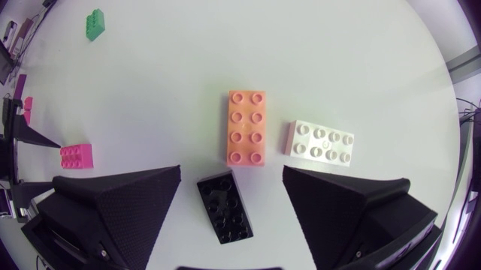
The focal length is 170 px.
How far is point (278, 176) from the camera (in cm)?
15.1
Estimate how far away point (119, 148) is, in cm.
16.1
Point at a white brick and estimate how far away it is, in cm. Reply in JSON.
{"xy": [322, 142], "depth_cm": 13.3}
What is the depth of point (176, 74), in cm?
16.7
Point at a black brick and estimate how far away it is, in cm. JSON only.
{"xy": [228, 206], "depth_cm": 13.0}
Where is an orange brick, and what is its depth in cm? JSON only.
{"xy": [246, 128], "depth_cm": 13.8}
